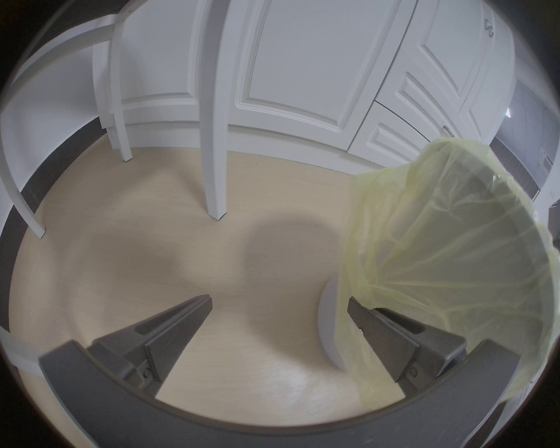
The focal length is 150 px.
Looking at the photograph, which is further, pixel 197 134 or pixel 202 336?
pixel 197 134

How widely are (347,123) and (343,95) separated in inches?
3.25

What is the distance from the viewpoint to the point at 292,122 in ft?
1.17

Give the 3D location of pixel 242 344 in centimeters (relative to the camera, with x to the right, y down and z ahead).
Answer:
(-4.6, 15.1, 15.7)

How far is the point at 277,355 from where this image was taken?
0.16 meters

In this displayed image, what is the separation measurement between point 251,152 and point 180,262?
36.7 centimetres

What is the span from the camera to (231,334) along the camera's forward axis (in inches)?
6.33

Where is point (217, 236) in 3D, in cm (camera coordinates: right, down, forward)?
(-10.4, 1.9, 24.3)

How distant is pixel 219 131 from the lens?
0.493 ft

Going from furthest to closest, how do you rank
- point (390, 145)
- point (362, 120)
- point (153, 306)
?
point (390, 145) > point (362, 120) > point (153, 306)

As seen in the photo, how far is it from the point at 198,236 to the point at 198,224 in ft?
0.08

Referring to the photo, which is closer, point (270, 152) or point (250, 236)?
point (250, 236)

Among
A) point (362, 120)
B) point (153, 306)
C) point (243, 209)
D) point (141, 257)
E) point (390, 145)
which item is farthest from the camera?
point (390, 145)

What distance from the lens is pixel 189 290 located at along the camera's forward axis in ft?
0.59

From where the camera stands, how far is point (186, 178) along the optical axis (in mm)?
307

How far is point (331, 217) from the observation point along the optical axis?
1.141ft

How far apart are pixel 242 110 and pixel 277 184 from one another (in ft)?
0.70

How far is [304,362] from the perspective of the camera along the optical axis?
0.513 feet

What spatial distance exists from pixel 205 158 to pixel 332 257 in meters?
0.27

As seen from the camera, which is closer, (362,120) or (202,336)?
(202,336)

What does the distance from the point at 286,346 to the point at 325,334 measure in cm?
6.0

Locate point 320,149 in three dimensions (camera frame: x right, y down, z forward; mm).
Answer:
(130, -238, 438)

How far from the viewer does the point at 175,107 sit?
0.28 meters
